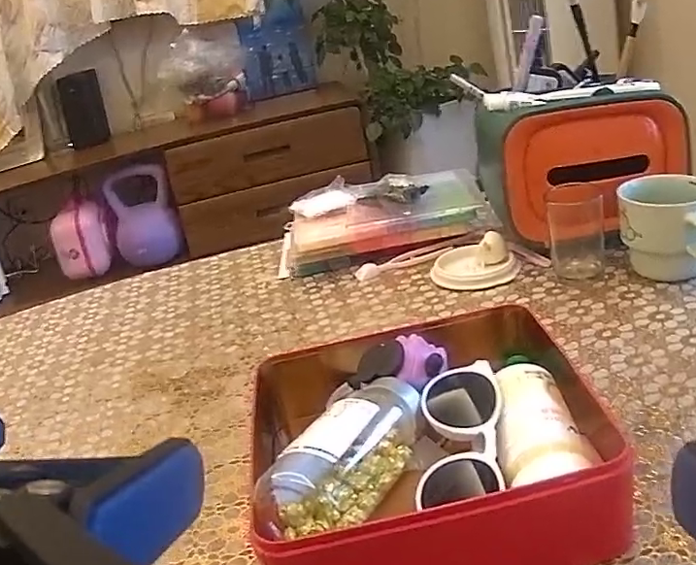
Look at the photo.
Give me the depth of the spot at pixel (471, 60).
194.1 cm
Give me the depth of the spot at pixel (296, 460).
34.3 cm
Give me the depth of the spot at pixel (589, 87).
64.7 cm
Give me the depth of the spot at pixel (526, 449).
34.5 cm
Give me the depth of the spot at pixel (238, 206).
182.2 cm
